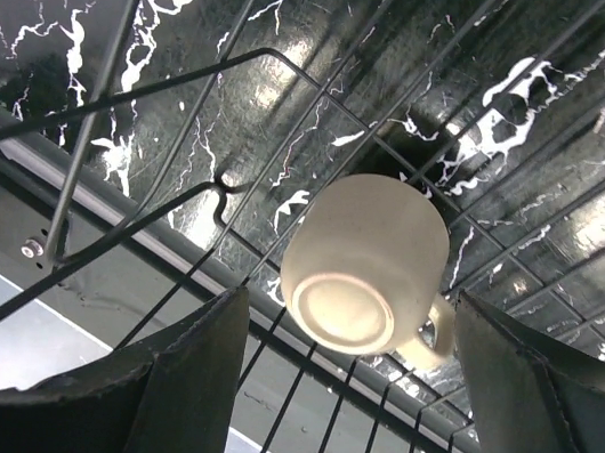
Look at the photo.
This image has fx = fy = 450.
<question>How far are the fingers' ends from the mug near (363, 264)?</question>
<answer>It measures 0.6 inches.</answer>
